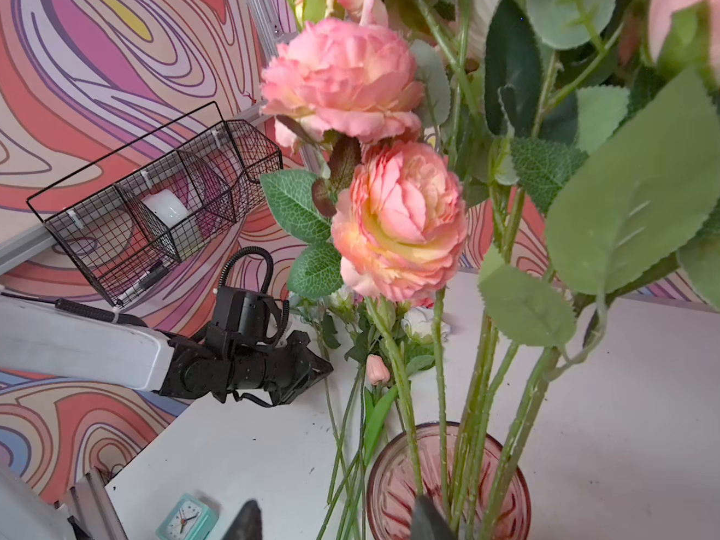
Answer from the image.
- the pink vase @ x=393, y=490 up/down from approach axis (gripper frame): down by 0.133 m
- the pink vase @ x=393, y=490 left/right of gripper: right
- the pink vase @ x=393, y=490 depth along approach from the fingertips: 0.112 m
